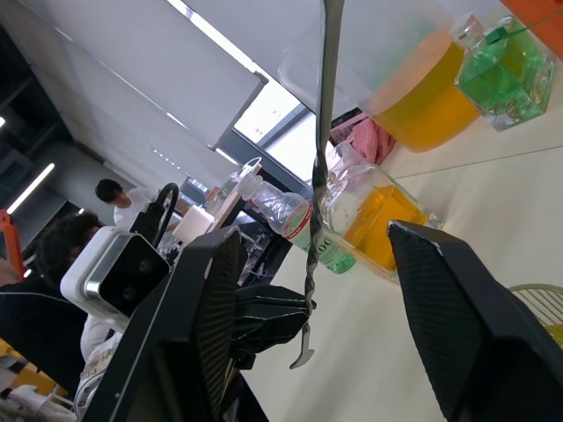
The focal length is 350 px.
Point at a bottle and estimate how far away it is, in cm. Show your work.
Pixel: (505, 76)
Edge pixels: (457, 20), (541, 114)
Size in the image = √((541 - 457)² + (114 - 20)²) = 126 px
Actual size ≈ 14.2 cm
Distance from the camera = focal length × actual size / size in the image = 350 × 14.2 / 126 = 39.4 cm
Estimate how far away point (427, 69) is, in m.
0.477
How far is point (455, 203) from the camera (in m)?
0.408
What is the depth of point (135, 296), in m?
0.204
